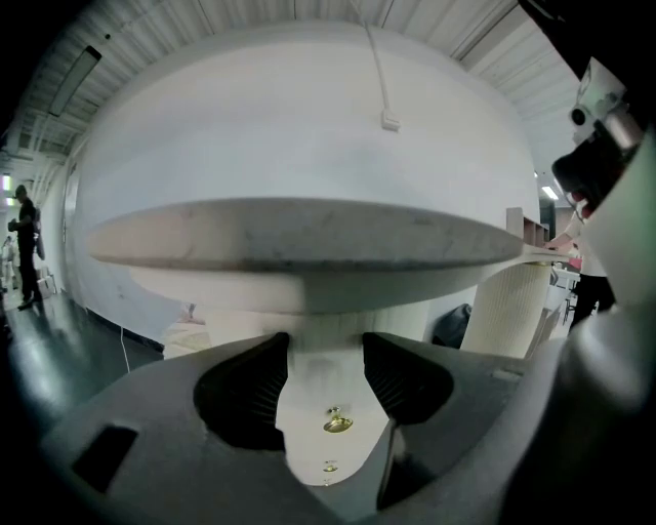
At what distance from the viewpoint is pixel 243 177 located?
1.890ft

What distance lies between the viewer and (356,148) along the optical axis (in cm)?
59.7

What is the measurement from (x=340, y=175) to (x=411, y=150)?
40.6 centimetres

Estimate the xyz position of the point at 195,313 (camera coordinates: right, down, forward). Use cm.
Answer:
(-50.2, 20.3, 46.4)

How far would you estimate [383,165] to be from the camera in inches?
24.31

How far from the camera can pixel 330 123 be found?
1.879ft

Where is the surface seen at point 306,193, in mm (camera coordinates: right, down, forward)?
(-85, -277, 608)

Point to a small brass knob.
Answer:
(335,418)

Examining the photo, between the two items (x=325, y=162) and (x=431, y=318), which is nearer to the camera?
(x=325, y=162)

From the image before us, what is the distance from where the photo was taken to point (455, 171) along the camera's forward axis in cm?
65.1

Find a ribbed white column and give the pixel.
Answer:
(507, 307)

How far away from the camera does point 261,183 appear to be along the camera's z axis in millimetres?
587

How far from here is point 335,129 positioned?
0.578m

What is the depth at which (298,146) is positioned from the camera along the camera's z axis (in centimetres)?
57.8

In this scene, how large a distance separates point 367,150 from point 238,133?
0.607 meters

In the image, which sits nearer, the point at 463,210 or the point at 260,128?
the point at 260,128

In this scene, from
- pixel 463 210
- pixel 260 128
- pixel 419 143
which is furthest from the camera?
pixel 463 210

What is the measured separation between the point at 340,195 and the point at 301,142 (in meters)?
0.300

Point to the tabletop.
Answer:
(306, 237)

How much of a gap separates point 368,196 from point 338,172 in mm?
163
